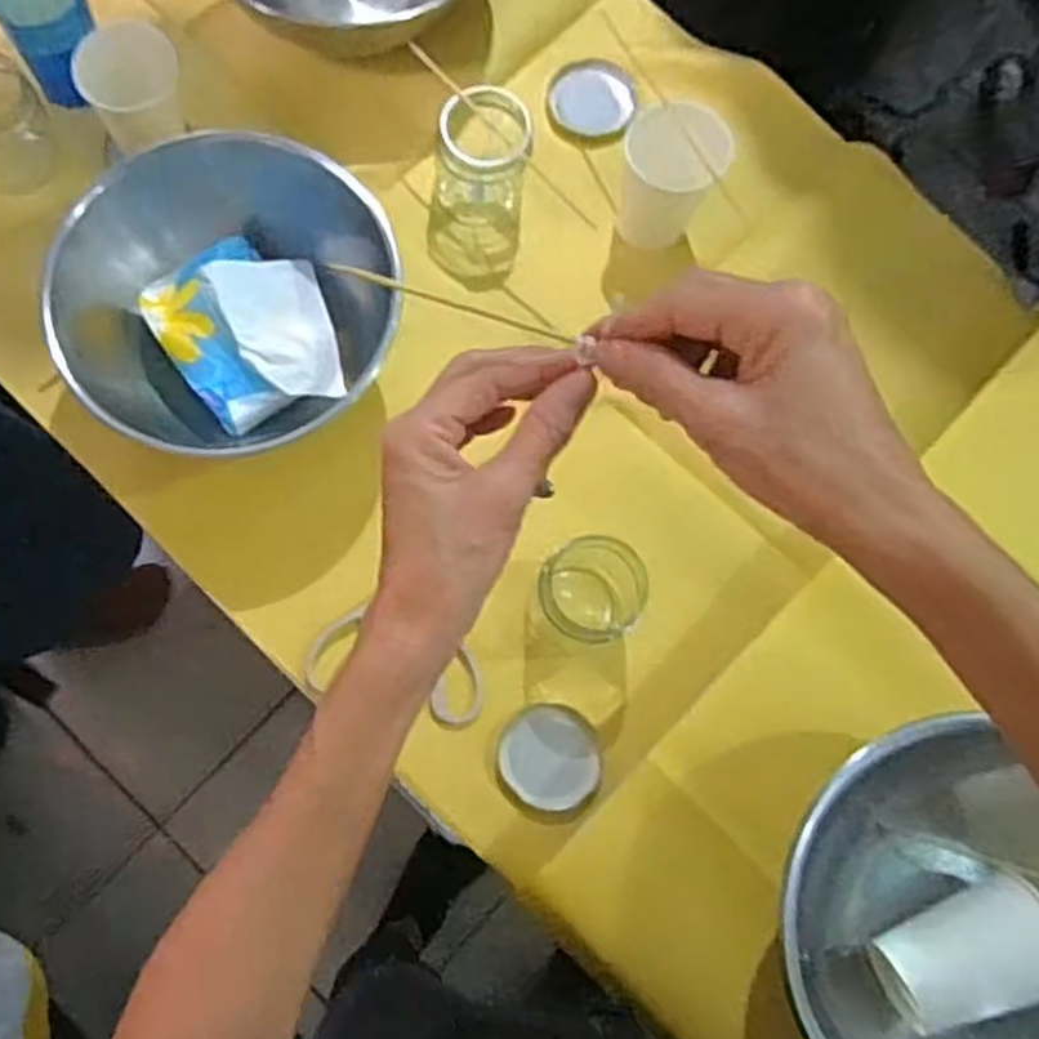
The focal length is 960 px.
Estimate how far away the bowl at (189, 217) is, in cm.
68.3
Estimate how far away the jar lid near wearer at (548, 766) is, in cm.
66.1
